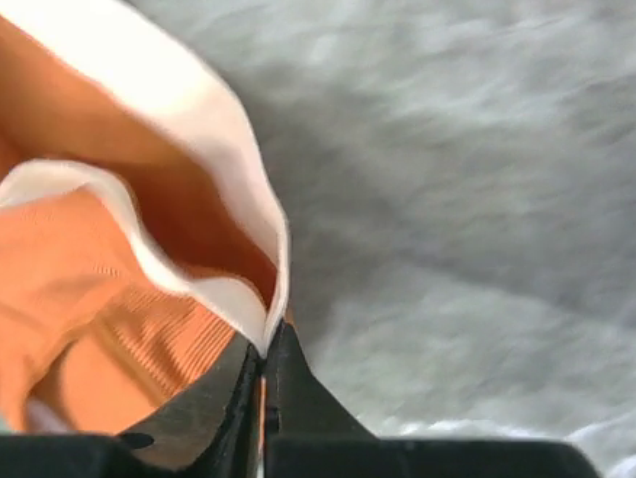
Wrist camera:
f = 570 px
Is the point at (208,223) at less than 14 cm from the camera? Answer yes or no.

no

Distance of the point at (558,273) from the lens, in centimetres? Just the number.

15.4

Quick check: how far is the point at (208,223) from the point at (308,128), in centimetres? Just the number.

4.7

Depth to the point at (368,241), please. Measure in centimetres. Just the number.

17.3

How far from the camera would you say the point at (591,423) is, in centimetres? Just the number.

16.7

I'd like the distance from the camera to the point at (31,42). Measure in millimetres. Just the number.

188

